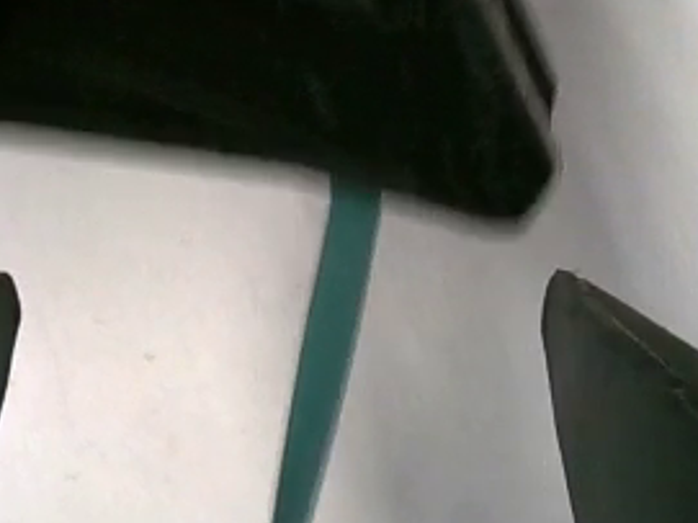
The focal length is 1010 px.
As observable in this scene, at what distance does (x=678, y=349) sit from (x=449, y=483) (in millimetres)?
188

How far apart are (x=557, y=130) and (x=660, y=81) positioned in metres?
0.030

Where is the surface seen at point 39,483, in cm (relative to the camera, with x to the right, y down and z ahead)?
(-11.1, 7.9, 36.6)

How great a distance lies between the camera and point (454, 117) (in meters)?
0.112

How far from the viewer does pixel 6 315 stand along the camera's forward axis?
0.147 metres

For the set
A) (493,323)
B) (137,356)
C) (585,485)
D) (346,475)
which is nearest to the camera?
(585,485)

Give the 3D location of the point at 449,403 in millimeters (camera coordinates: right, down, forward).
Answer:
(29, 40, 294)

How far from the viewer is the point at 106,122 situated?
0.107 meters

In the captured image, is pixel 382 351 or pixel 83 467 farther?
pixel 83 467

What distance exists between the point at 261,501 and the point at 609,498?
8.44 inches

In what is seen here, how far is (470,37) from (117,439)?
0.901ft

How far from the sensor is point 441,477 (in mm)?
295

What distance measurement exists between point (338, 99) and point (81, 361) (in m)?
0.269

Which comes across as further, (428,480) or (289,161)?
(428,480)

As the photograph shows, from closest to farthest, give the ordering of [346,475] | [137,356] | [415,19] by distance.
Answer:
[415,19] < [346,475] < [137,356]

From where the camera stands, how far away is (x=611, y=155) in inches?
10.72

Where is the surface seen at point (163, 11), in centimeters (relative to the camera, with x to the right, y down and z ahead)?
(-2.0, -2.6, 10.4)

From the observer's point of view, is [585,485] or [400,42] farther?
[585,485]

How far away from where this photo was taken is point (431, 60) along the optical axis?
10.7cm

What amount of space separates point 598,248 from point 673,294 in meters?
0.023

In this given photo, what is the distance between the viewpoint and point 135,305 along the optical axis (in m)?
0.346

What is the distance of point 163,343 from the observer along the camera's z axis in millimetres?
340

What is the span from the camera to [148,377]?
1.126 ft
